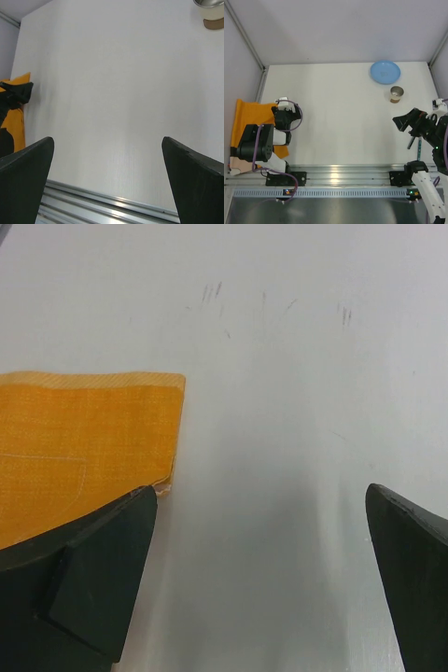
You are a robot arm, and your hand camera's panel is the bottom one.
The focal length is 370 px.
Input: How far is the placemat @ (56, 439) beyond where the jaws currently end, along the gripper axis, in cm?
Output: 5.3 cm
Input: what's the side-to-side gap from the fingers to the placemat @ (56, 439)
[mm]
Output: 114 mm left
